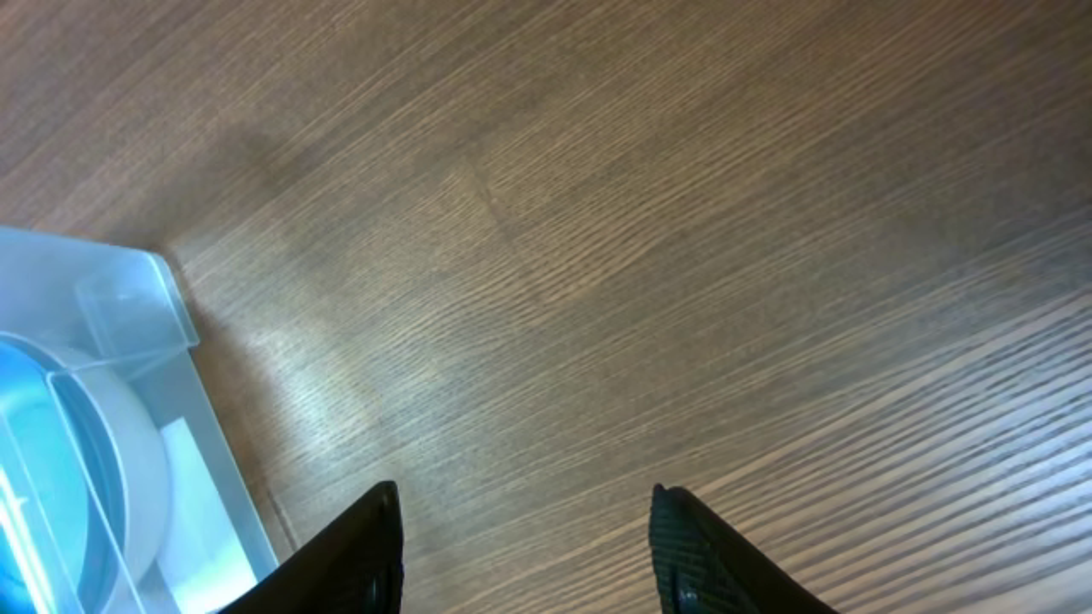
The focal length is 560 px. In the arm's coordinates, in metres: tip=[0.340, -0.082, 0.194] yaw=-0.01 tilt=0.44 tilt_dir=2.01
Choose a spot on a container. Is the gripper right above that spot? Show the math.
Container: pixel (133, 536)
Spot straight below the gripper: (618, 358)
Offset right in the image ≈ -0.262 m
Offset up in the image ≈ -0.103 m
Image right, in the arm's axes = (cos(yaw), sin(yaw)) = (cos(-0.01), sin(-0.01)) = (1.000, -0.010)
Image up, in the arm's axes = (-sin(yaw), cos(yaw)) = (0.010, 1.000)
Move = offset right * image right + offset up * image up = -0.262 * (1.000, -0.010) + (-0.103) * (0.010, 1.000) = (-0.263, -0.100) m
Goal = tip + move = (0.340, -0.082) + (-0.263, -0.100) = (0.077, -0.182) m
Length of the move = sqrt((-0.263)^2 + (-0.100)^2) = 0.281 m
Lined up (within 0.02 m)? 0.281 >= 0.02, so no
